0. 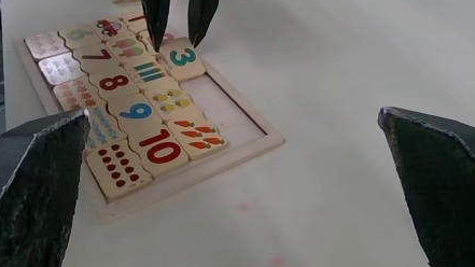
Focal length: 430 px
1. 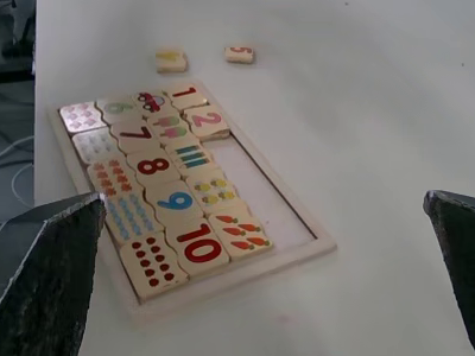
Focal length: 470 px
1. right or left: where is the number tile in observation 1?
left
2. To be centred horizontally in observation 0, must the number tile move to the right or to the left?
right
